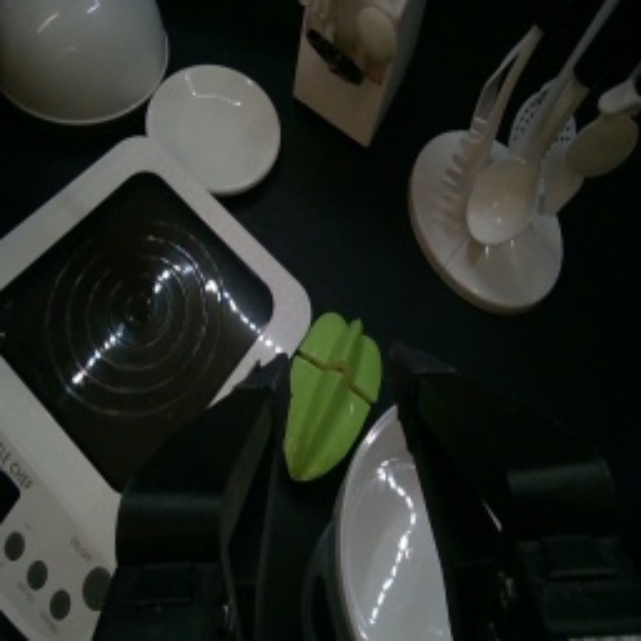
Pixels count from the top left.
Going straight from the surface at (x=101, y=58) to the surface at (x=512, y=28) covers 19.3 inches.
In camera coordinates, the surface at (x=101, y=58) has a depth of 12.3 inches.
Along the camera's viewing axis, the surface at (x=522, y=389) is 12.7 inches out.
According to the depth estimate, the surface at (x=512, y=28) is 20.3 inches from the camera.
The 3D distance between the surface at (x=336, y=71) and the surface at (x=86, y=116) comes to 8.4 inches.
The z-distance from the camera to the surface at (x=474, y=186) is 13.0 inches.
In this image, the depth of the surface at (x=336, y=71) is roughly 13.4 inches.
